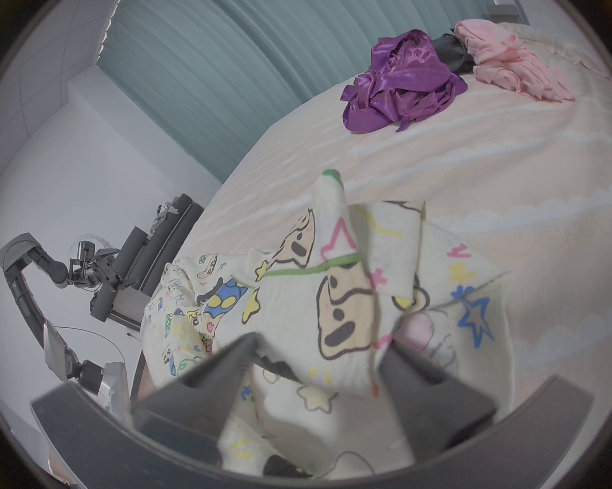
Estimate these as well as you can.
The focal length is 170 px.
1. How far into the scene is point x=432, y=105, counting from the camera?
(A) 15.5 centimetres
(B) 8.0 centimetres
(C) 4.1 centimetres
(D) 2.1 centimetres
A
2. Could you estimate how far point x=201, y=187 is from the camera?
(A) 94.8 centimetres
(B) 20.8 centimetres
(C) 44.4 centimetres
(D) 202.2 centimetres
D
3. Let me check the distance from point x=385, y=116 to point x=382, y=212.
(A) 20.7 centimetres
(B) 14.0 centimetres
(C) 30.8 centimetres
A
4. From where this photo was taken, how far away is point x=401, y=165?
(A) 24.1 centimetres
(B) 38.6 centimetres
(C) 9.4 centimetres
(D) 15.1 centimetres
D
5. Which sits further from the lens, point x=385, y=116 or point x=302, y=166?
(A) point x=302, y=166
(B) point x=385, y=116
A
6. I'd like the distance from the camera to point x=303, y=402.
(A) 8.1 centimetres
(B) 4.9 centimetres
A
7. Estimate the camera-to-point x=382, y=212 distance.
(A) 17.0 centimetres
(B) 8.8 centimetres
B
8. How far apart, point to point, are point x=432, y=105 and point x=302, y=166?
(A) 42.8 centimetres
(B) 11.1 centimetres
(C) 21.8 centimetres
C
